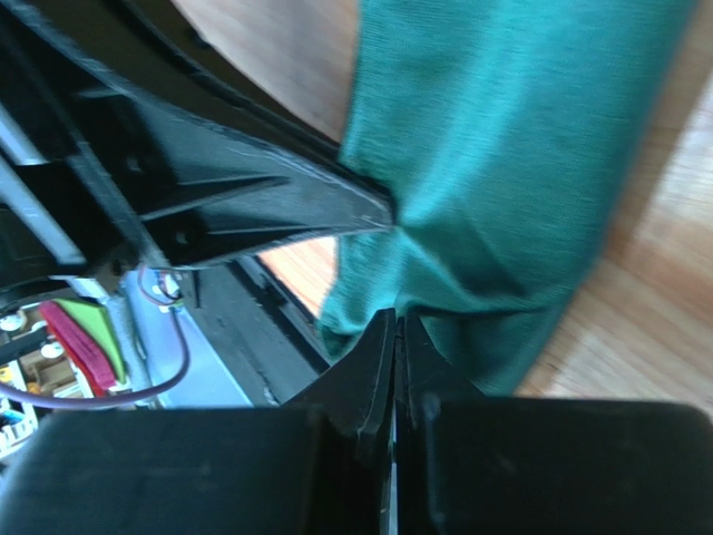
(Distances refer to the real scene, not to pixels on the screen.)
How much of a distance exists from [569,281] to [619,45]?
0.054 metres

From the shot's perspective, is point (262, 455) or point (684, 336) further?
point (684, 336)

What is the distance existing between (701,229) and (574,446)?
0.280ft

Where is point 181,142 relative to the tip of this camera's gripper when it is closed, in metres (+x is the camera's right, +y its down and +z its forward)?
(-0.064, -0.055, 0.000)

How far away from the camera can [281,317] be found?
0.312m

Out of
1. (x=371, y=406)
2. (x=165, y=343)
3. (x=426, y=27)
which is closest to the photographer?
(x=371, y=406)

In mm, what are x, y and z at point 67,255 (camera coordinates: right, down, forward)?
(-91, -4, 159)

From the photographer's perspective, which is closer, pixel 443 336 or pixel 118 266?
pixel 443 336

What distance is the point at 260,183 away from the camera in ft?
0.504

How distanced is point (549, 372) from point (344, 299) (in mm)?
83

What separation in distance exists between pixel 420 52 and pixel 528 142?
0.044 meters

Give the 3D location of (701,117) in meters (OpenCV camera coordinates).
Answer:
(0.066, -0.029, 0.086)

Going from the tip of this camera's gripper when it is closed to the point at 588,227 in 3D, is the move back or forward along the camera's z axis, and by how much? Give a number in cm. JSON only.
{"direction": "back", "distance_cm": 4.0}

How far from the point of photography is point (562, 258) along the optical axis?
0.116 meters

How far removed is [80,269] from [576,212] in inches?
5.85

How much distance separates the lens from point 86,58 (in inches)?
4.88

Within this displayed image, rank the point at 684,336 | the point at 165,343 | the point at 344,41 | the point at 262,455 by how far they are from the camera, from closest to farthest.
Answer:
the point at 262,455 < the point at 684,336 < the point at 344,41 < the point at 165,343

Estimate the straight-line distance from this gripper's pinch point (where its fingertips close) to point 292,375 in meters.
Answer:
0.180

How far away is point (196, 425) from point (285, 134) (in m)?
0.129

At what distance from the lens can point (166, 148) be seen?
153mm

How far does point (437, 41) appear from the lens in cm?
12.9

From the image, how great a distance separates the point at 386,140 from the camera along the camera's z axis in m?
0.149

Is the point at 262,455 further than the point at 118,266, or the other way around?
the point at 118,266

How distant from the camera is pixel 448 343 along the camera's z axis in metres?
0.146

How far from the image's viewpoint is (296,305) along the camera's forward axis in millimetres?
296

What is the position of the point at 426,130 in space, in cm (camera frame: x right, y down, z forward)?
(2.1, -4.0, 14.0)

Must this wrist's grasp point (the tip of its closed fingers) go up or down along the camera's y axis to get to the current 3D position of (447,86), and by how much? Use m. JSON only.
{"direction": "up", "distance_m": 0.067}
